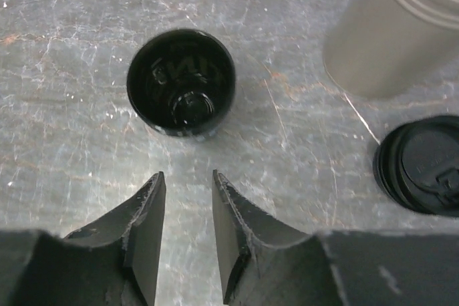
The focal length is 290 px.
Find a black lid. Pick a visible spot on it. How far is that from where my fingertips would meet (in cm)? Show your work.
Where the fingertips would meet: at (187, 179), depth ≈ 15.0 cm
Black lid: at (425, 154), depth ≈ 26.6 cm
Ahead = object depth - fingertip depth = 26.6 - 15.0 = 11.6 cm
Right of the fingertips ≈ 21.9 cm
Down from the fingertips ≈ -1.0 cm
Straight-line distance = √(ahead² + right² + down²) = √(11.6² + 21.9² + (-1.0)²) = 24.8 cm
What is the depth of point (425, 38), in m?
0.20
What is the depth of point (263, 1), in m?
0.36
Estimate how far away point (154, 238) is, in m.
0.10
